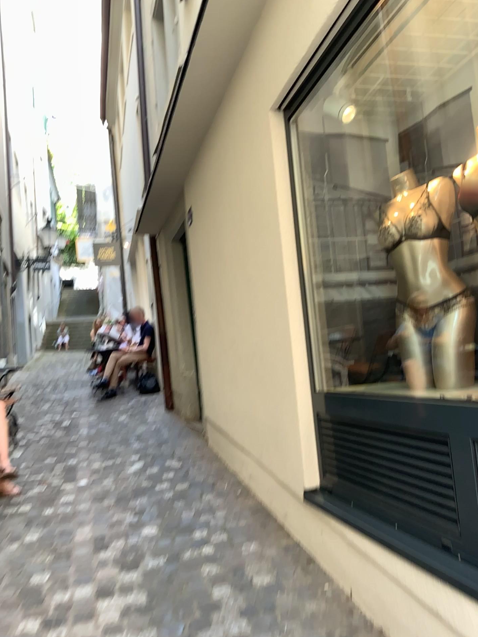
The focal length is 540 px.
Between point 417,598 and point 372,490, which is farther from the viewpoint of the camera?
point 372,490

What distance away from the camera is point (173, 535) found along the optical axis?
9.78 feet

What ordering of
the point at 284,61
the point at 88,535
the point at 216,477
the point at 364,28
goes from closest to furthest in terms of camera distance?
the point at 364,28
the point at 284,61
the point at 88,535
the point at 216,477

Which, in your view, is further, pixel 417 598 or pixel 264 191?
pixel 264 191

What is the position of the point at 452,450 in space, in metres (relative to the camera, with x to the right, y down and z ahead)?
(0.63, 0.39, 1.58)

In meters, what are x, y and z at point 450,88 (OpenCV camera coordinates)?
(0.98, -1.07, 2.50)

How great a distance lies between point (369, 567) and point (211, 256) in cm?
262

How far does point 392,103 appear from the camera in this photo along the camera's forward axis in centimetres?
268

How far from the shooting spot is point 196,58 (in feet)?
9.98

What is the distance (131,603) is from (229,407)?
67.8 inches

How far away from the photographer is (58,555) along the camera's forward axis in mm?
2852

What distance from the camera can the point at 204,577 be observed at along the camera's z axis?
8.11 feet

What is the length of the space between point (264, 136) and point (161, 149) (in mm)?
1700

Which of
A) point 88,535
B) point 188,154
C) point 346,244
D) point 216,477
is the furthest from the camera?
point 188,154

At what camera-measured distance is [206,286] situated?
4.32 m

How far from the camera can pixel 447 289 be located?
2.21 meters

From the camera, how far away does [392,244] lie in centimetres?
228

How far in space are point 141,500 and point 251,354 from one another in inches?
50.3

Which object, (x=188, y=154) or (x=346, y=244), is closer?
(x=346, y=244)

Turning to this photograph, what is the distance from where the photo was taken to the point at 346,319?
2.76 metres

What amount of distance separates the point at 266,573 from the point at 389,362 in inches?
47.6

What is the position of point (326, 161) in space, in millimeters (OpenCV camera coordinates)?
(463, -825, 2822)

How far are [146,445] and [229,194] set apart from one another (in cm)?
258
